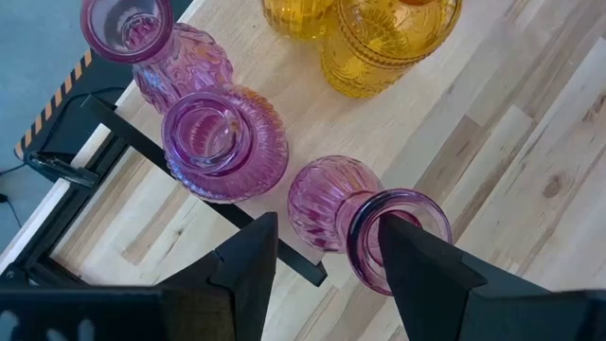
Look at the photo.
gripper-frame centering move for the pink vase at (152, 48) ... 7.6 cm left, 6.1 cm up
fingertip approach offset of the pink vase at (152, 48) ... 4.4 cm
